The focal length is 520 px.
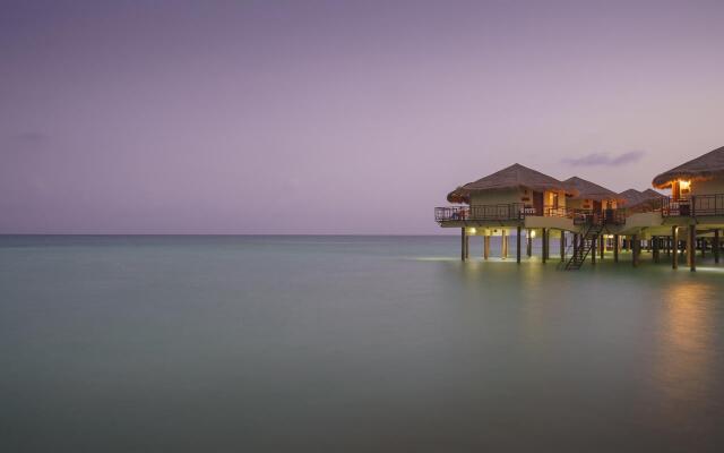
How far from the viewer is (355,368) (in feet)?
27.3

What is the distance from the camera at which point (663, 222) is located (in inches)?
944

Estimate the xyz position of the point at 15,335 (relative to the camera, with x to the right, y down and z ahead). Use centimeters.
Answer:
(-775, 244, 1154)

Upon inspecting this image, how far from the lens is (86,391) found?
23.7 ft

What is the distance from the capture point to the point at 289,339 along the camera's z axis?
1084 centimetres

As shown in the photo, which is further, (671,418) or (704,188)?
(704,188)

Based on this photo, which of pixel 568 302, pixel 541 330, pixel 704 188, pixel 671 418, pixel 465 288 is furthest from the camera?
pixel 704 188

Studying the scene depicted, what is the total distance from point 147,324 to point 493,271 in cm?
1807

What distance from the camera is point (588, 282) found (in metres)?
20.6

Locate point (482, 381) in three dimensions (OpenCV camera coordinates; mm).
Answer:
(1759, 2254, 7535)

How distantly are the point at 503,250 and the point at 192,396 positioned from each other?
113 ft

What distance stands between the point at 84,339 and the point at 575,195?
29744 millimetres

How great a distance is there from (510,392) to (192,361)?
17.1 feet

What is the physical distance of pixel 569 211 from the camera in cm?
3309

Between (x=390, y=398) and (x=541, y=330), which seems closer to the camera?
(x=390, y=398)

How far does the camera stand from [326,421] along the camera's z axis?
593 centimetres

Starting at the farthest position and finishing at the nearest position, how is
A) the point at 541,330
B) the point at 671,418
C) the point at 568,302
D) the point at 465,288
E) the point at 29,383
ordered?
1. the point at 465,288
2. the point at 568,302
3. the point at 541,330
4. the point at 29,383
5. the point at 671,418

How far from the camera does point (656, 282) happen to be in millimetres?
20422

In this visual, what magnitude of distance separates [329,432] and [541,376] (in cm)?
360

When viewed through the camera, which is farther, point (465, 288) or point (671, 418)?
point (465, 288)

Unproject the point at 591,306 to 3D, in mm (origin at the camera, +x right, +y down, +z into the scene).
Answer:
(6422, 2236, 14469)

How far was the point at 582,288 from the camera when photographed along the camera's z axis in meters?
18.8

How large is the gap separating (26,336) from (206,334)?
13.1 ft
